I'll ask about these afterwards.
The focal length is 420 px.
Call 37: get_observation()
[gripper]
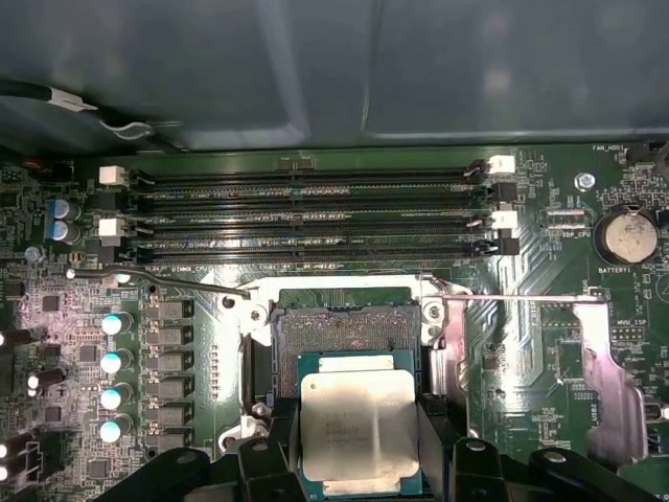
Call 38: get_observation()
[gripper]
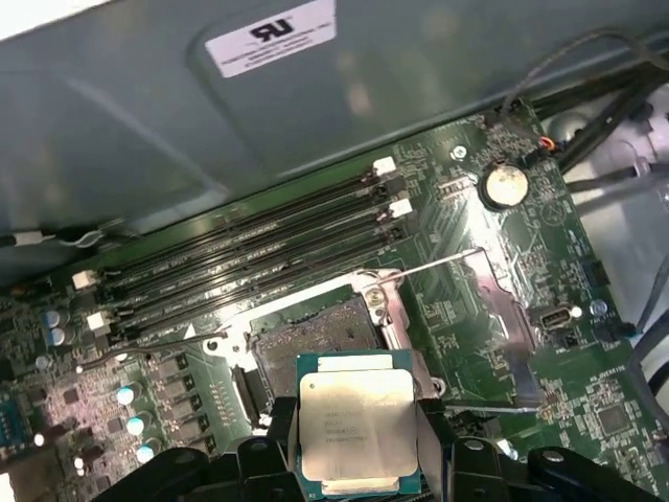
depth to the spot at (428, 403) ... 0.147 meters
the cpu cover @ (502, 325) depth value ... 0.199 meters
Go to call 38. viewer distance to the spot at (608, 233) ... 0.215 meters
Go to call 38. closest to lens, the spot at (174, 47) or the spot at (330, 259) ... The spot at (174, 47)
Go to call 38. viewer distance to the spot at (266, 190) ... 0.206 meters
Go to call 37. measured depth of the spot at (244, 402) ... 0.162 meters
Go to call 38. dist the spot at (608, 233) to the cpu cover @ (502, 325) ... 0.079 meters
